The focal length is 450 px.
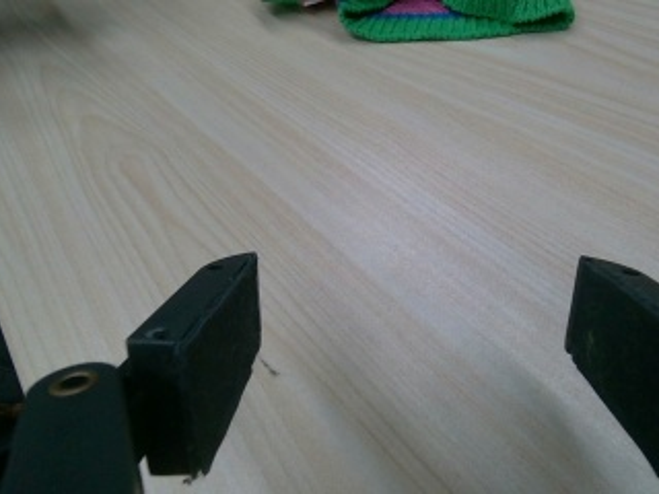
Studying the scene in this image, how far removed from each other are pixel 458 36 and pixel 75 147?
196 millimetres

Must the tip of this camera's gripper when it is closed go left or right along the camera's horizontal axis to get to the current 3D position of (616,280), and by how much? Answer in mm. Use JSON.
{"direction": "right", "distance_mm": 35}

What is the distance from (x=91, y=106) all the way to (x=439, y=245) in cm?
21.1

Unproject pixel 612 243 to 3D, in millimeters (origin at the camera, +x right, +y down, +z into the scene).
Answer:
(88, -1, 131)

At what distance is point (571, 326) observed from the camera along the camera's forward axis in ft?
0.311

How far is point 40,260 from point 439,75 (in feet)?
0.612

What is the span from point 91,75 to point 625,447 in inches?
12.26

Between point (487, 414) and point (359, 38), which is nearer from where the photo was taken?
point (487, 414)

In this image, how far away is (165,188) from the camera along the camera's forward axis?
19.8 centimetres

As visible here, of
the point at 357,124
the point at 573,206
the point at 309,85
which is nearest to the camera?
the point at 573,206

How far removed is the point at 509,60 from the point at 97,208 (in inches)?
7.57

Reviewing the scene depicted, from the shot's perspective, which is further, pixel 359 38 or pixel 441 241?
pixel 359 38

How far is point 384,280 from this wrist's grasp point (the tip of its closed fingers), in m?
0.034

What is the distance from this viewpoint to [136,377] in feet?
0.223

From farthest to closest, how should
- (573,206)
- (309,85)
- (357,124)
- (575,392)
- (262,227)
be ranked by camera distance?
1. (309,85)
2. (357,124)
3. (262,227)
4. (573,206)
5. (575,392)

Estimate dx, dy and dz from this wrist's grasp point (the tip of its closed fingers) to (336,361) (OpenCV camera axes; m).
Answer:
(-0.017, 0.025, 0.022)

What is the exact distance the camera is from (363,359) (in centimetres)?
13.1

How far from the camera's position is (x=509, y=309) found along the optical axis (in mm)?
128

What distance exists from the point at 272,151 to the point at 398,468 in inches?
5.31

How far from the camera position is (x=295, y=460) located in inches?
4.73

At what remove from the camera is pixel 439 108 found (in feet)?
0.610

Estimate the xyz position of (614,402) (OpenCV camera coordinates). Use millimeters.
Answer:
(53, 29, 78)

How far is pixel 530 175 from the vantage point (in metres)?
0.154

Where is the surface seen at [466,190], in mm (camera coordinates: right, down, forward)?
(49, -20, 157)

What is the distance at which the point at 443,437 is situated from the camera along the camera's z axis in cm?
11.3

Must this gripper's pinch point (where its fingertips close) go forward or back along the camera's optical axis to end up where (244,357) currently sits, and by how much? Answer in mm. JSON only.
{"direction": "back", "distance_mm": 20}

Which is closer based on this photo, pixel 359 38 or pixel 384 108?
pixel 384 108
